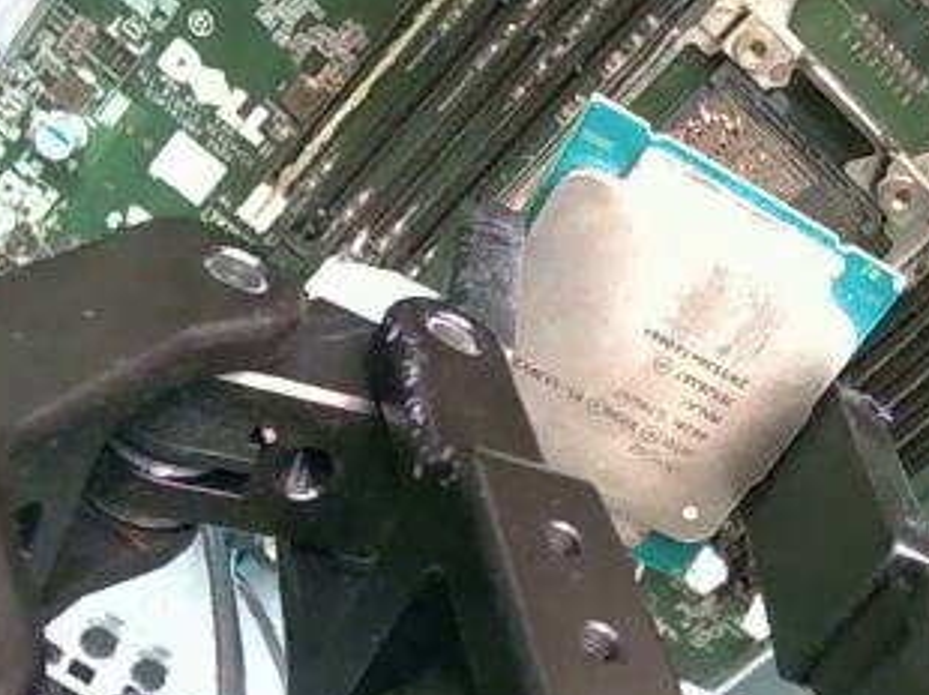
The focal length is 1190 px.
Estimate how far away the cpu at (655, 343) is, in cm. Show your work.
Physical span ≈ 4.1 cm
Endpoints: (520, 262), (797, 429)
Span in the image = √((797 − 520)² + (429 − 262)²) = 323 px
Distance = focal length × physical span ÷ span in the image = 1190 × 4.1 ÷ 323 = 15.1 cm
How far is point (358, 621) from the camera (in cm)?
9.8
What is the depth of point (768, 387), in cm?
14.7
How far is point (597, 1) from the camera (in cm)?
24.7
